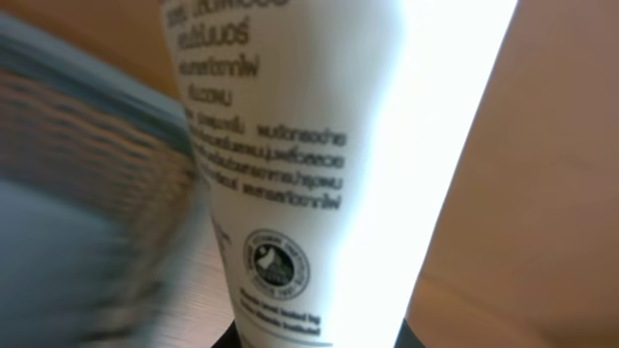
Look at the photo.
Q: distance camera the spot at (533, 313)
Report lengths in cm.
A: I'd estimate 88.9 centimeters.
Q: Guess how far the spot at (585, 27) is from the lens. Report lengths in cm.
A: That's 30.1 centimeters.
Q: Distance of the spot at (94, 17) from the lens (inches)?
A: 15.3 inches from the camera.
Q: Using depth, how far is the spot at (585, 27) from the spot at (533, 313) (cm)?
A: About 88.0 centimeters.
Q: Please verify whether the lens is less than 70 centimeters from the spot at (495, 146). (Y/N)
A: Y
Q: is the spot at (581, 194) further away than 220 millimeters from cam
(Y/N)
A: Y
